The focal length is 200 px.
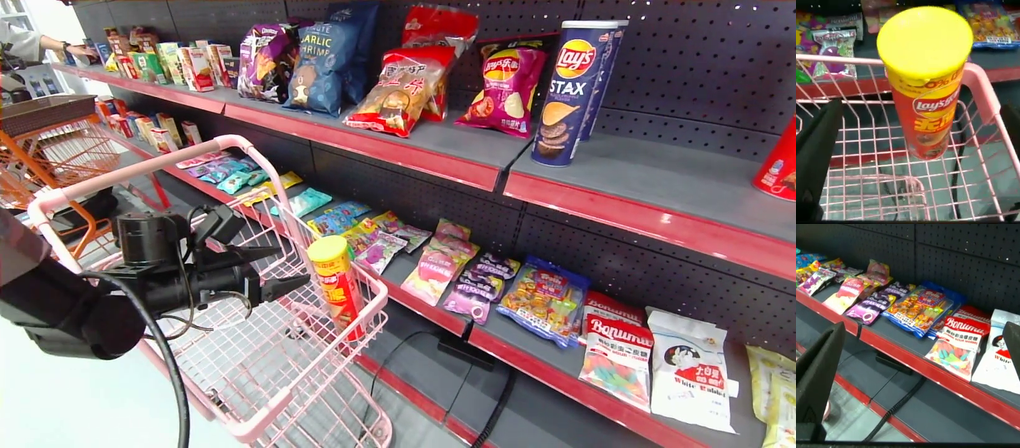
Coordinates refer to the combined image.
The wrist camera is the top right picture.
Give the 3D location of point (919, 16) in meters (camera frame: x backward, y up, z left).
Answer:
(-0.163, 0.077, -0.009)

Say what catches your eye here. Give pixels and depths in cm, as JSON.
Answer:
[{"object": "can", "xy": [926, 93], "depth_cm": 15.9}]

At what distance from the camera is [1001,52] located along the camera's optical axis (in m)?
0.601

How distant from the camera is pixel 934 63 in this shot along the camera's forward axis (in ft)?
0.467

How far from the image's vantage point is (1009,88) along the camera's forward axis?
3.517 ft

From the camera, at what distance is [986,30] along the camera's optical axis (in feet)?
1.976

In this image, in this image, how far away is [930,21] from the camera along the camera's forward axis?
0.524 feet

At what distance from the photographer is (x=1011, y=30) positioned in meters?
0.610

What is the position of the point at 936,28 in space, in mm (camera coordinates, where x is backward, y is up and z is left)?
(-156, 64, -22)

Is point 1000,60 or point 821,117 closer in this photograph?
point 821,117

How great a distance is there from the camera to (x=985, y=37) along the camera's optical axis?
586 mm

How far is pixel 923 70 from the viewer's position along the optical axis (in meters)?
0.141

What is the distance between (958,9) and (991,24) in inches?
4.35

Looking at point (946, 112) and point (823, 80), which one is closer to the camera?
point (946, 112)

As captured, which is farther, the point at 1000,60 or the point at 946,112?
the point at 1000,60

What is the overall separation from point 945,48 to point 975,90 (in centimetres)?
13.1

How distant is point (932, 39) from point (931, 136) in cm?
11.2

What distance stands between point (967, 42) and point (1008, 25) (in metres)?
0.581
